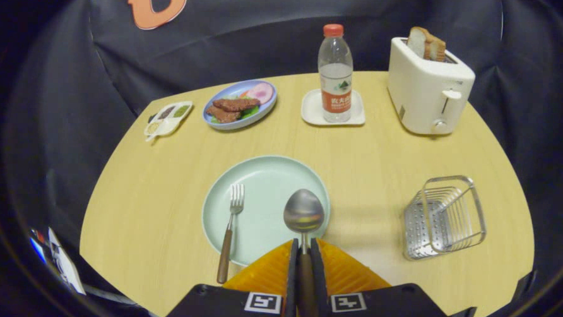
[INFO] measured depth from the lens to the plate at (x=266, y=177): 355 mm
